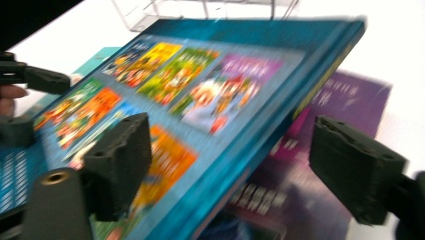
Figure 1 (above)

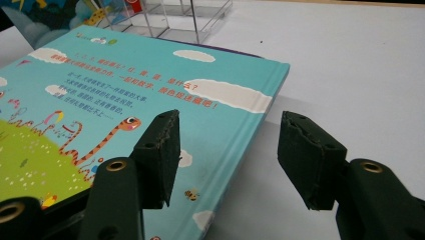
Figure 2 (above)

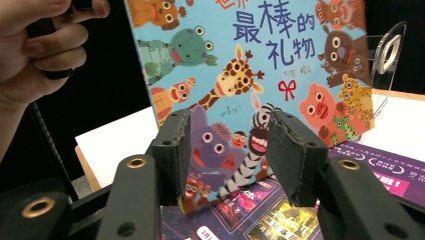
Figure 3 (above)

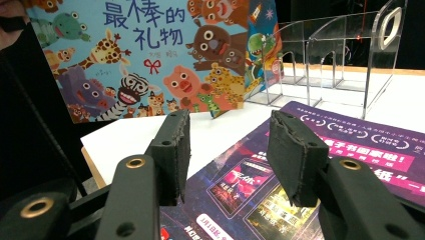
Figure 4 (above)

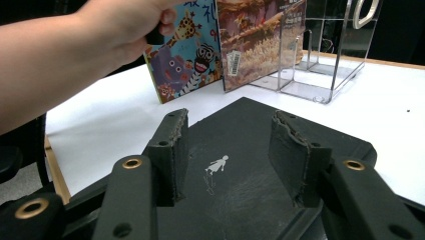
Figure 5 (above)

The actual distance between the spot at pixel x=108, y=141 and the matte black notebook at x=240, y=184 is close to twenty-one centimetres.
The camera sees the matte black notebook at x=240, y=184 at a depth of sixteen centimetres.
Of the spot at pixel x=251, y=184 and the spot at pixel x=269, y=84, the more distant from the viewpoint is the spot at pixel x=269, y=84.
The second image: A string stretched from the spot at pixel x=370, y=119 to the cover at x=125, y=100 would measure twenty-two centimetres.
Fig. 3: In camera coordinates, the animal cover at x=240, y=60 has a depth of twenty-two centimetres.
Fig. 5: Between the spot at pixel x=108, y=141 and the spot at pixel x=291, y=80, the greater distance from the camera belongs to the spot at pixel x=291, y=80.
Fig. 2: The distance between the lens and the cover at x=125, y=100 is nineteen centimetres.
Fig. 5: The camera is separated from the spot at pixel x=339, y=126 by twenty-six centimetres.
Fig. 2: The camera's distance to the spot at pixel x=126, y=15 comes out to forty-two centimetres.
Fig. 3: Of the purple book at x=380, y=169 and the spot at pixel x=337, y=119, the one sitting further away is the spot at pixel x=337, y=119.
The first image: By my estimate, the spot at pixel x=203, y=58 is fifteen centimetres from the camera.
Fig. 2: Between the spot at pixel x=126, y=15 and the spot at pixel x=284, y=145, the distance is forty-three centimetres.
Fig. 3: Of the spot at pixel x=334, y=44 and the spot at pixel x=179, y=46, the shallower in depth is the spot at pixel x=179, y=46.
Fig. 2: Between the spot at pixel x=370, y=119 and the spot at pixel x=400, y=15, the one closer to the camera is the spot at pixel x=370, y=119.
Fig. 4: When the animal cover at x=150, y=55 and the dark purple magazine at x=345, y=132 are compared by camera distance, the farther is the animal cover.
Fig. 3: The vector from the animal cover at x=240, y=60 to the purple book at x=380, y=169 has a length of seventeen centimetres.
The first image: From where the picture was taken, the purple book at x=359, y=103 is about fourteen centimetres away.
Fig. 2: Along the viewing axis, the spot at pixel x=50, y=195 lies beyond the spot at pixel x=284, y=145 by four centimetres.
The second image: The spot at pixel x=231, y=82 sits nineteen centimetres from the camera.
